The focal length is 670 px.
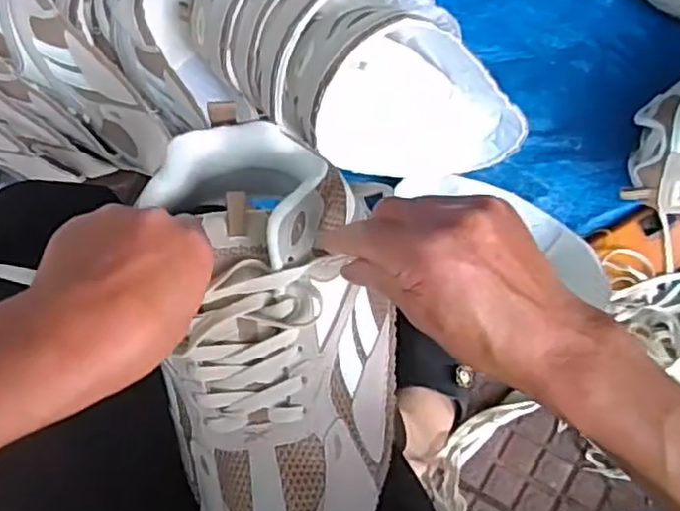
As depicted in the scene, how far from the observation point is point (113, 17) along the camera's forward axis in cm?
59.9

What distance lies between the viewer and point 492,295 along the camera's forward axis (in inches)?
11.06

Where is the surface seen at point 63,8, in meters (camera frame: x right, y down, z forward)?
(-0.246, -0.217, 0.568)

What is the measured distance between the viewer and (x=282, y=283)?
0.345 metres

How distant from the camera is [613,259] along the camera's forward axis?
77.2 cm

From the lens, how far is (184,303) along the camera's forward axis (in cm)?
27.0

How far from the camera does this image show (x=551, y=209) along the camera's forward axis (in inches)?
31.05

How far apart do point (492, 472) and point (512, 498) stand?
3.5cm

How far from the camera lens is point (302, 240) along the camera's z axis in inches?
13.83

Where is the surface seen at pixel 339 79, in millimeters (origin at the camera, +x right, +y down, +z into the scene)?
(-6, -177, 682)

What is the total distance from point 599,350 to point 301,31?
1.442 ft

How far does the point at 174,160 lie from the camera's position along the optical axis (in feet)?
1.230

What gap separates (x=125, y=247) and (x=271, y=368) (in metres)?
0.122

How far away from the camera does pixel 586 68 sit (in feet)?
2.638

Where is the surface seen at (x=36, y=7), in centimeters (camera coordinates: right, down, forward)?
(-26.6, -21.5, 55.8)
